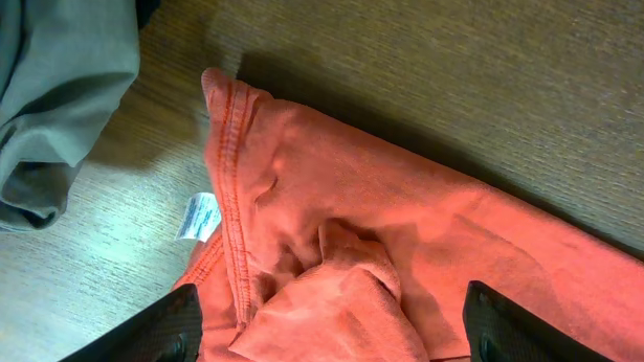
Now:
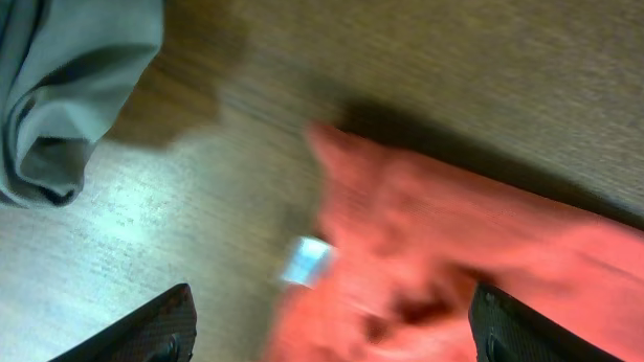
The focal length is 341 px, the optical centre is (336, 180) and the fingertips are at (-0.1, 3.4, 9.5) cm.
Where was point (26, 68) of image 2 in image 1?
[8, 98]
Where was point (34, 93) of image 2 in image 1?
[14, 121]
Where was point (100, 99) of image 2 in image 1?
[78, 125]
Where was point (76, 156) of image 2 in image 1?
[59, 179]
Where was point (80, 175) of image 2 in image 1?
[62, 197]
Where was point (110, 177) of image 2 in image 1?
[96, 198]
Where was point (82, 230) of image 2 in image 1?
[69, 251]
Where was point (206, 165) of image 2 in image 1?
[187, 184]
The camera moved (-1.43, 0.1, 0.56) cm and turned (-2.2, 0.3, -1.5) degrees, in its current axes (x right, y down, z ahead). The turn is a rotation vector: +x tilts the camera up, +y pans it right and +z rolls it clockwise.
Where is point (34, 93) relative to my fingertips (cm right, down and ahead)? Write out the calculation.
Same point in image 1: (14, 121)
Lens distortion: small
Without the rotation = (14, 121) rotated by (2.2, -0.3, 1.5) degrees = (10, 99)
Parallax in x = 10 − 34 = -24 px
Pixels from centre = 10 − 336 = -326 px
Depth = (focal length × move right − pixels from centre × move ahead) ÷ parallax = (341 × (-1.43) − (-326) × 0.56) ÷ (-24) = (-487.63 − (-182.56)) ÷ (-24) = -305.07 ÷ (-24) = 12.7 cm
Right of the camera ≈ -11.4 cm
Down from the camera ≈ -3.3 cm
From the fingertips = (right, down, depth) − fingertips = (-11.4, -3.3, 12.7) − (-0.1, 3.4, 9.5) = (-11.3, -6.7, 3.2) cm
Between the fingers? no
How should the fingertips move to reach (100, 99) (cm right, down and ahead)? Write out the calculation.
Same point in image 1: (78, 125)
Lens distortion: small
Without the rotation = (78, 125) rotated by (2.2, -0.3, 1.5) degrees = (75, 104)
Parallax in x = 75 − 100 = -25 px
Pixels from centre = 75 − 336 = -261 px
Depth = (focal length × move right − pixels from centre × move ahead) ÷ parallax = (341 × (-1.43) − (-261) × 0.56) ÷ (-25) = (-487.63 − (-146.16)) ÷ (-25) = -341.47 ÷ (-25) = 13.7 cm
Right of the camera = (x − centre x) × depth ÷ focal length = (100 − 336) × 13.7 ÷ 341 = -9.5 cm
Down from the camera = (y − centre y) × depth ÷ focal length = (99 − 180) × 13.7 ÷ 341 = -3.3 cm
From the fingertips = (right, down, depth) − fingertips = (-9.5, -3.3, 13.7) − (-0.1, 3.4, 9.5) = (-9.4, -6.7, 4.2) cm
Between the fingers? no
